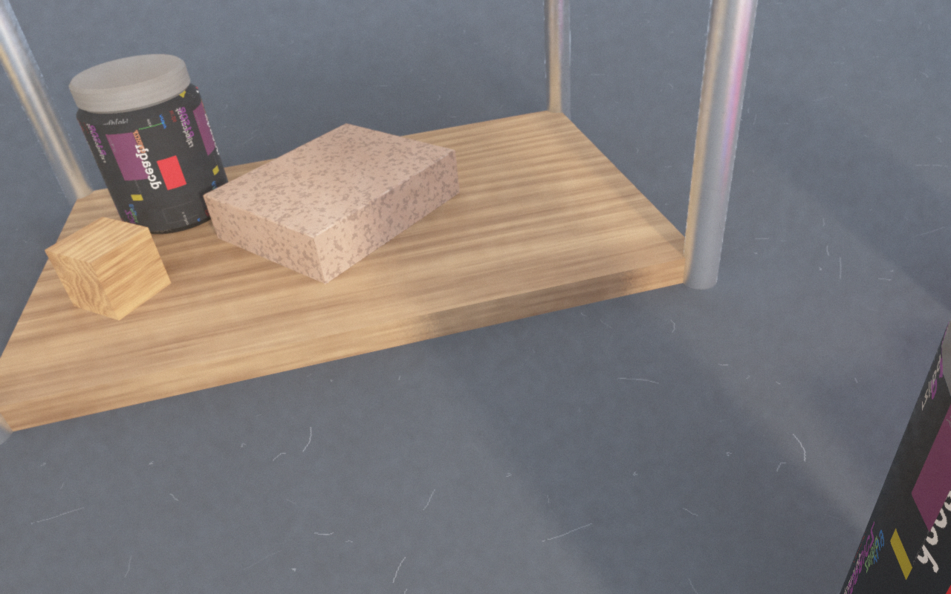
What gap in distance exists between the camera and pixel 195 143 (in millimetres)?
450

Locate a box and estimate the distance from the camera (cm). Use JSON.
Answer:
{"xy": [333, 199], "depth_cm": 41.9}

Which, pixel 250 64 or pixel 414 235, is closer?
pixel 414 235

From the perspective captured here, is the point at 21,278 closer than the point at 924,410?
No

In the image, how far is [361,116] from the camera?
661 millimetres

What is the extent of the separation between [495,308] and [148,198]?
0.789ft

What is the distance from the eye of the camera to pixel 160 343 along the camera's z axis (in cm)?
37.3

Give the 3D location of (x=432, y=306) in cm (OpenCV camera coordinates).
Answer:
(-2.4, 0.5, 37.9)

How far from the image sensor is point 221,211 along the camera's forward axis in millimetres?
436

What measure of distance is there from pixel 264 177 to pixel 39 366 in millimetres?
170

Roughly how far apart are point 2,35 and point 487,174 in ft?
1.088

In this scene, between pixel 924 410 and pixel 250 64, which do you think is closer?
pixel 924 410

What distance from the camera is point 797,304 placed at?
381 millimetres

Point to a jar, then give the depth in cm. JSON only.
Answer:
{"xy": [150, 140], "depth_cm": 42.9}

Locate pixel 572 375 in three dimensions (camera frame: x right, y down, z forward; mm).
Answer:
(49, 39, 351)

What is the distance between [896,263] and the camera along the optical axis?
40.3 cm

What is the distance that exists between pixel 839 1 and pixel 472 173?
1.993ft

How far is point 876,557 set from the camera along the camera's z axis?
143 mm

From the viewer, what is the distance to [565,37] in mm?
549
